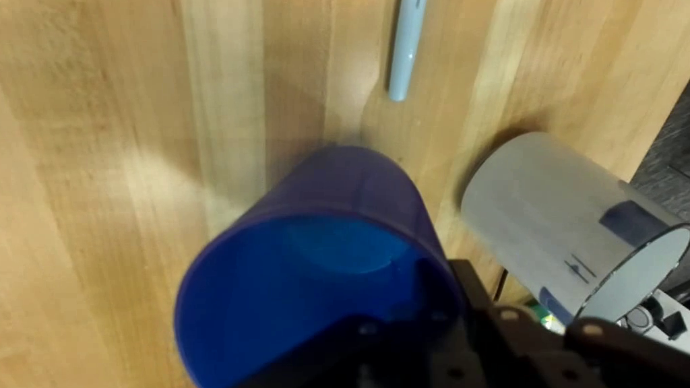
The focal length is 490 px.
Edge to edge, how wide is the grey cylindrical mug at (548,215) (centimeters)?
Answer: 6.9 cm
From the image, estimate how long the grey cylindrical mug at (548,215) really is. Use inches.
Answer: 4.3 in
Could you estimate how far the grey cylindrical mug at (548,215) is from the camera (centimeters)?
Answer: 23.4 cm
